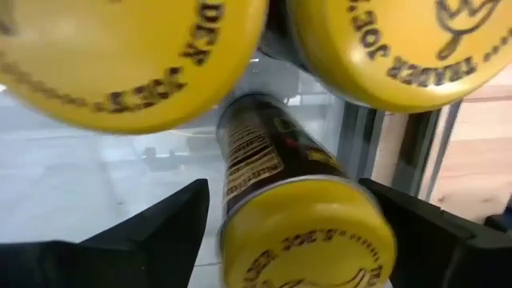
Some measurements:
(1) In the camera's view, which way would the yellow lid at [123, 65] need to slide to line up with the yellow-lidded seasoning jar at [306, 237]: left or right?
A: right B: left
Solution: A
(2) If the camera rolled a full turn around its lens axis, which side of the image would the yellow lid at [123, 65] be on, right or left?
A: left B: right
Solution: A
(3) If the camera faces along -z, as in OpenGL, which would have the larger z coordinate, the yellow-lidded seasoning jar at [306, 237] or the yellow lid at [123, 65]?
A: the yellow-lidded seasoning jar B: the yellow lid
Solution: B
